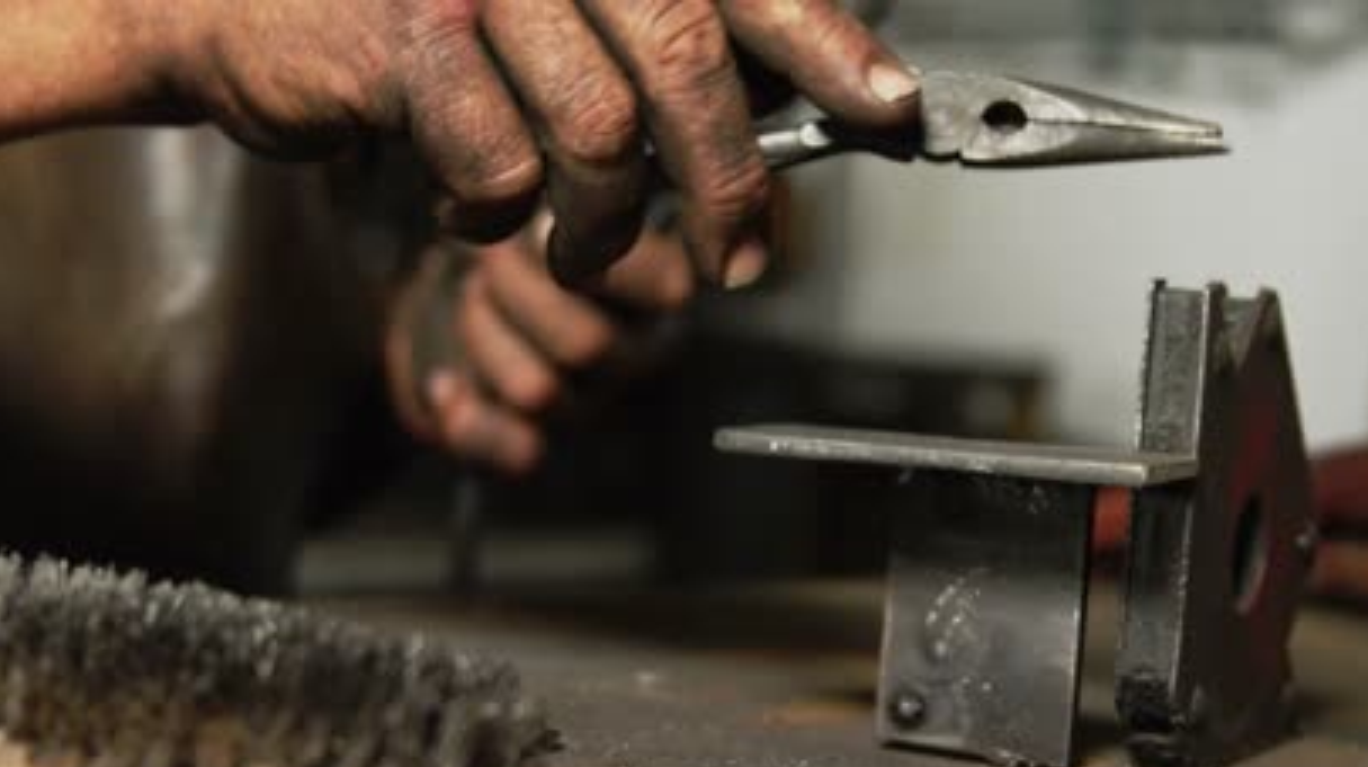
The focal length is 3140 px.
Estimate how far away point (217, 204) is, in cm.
87.4
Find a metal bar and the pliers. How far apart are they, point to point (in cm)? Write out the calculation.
Metal bar: pixel (964, 454), depth: about 58.6 cm
Pliers: pixel (1004, 130), depth: about 60.6 cm
Difference in the image plane: about 6.3 cm
Depth difference = 60.6 - 58.6 = 2.0 cm
Total distance = sqrt(difference in the image plane^2 + depth difference^2) = sqrt(6.3^2 + 2.0^2) = 6.6 cm
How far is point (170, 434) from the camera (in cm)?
87.2
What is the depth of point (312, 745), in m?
0.48
